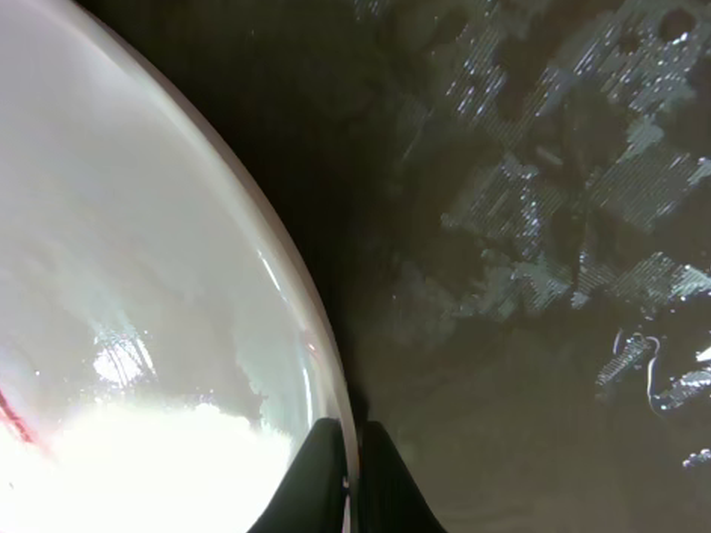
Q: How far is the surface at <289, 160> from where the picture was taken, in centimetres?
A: 8.0 cm
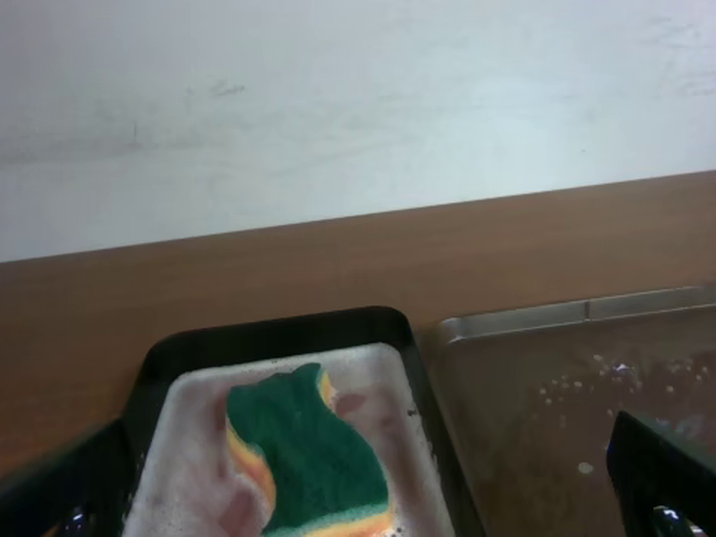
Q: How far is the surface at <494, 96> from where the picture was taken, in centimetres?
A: 59.4 cm
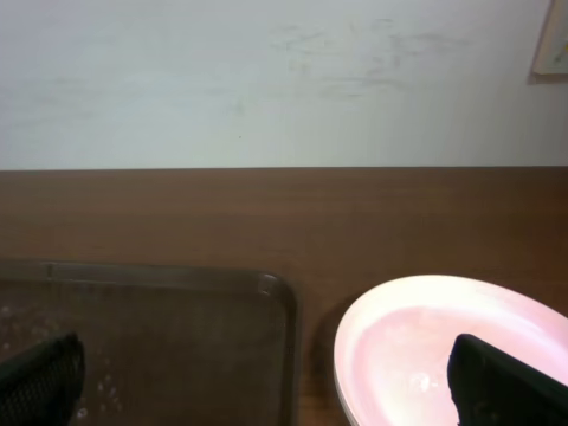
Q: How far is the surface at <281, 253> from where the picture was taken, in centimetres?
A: 42.4 cm
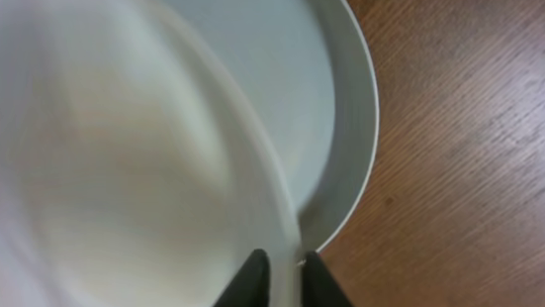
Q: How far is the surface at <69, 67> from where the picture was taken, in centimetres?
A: 14.4 cm
